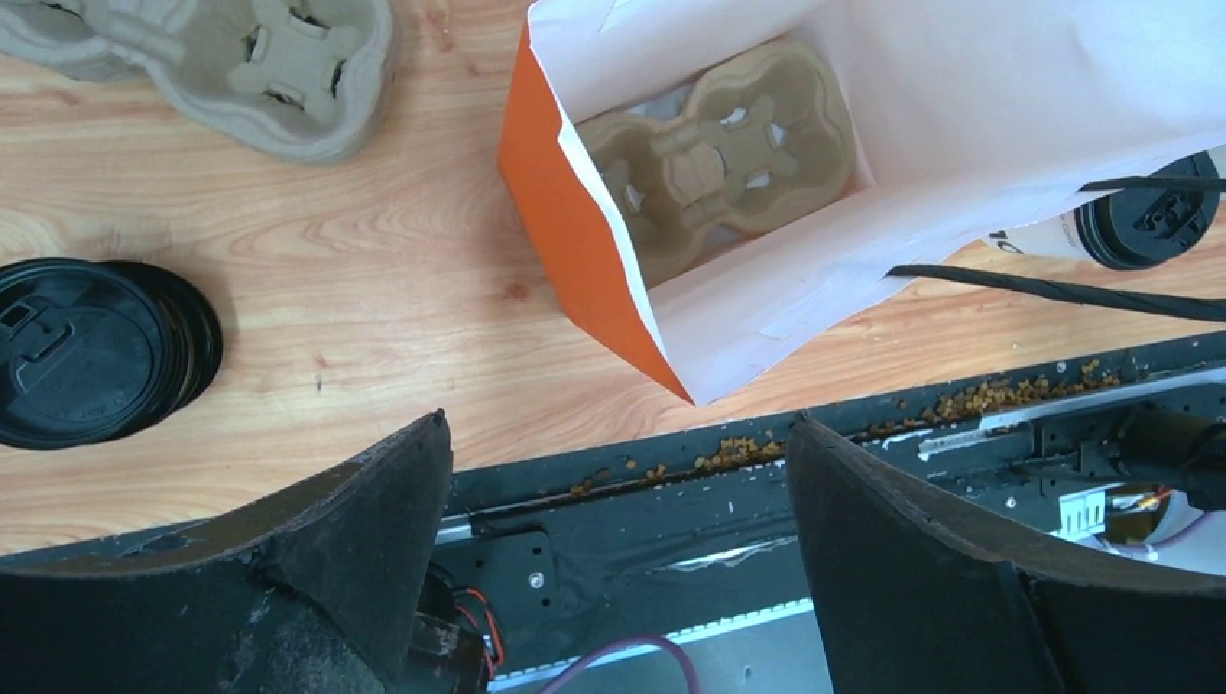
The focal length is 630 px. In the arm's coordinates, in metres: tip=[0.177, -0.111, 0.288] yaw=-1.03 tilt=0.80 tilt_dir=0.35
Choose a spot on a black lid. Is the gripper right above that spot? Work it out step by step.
Black lid: pixel (1142, 224)
Spot straight below the gripper: (535, 333)
Offset right in the image ≈ 0.354 m
Offset up in the image ≈ 0.075 m
Image right, in the arm's axes = (cos(yaw), sin(yaw)) = (cos(-1.03), sin(-1.03)) = (0.515, -0.857)
Image up, in the arm's axes = (-sin(yaw), cos(yaw)) = (0.857, 0.515)
Move = offset right * image right + offset up * image up = 0.354 * (0.515, -0.857) + 0.075 * (0.857, 0.515) = (0.247, -0.265) m
Goal = tip + move = (0.177, -0.111) + (0.247, -0.265) = (0.424, -0.376) m
Length of the move = sqrt(0.247^2 + (-0.265)^2) = 0.362 m
Lined up (within 0.02 m)? 0.362 >= 0.02, so no
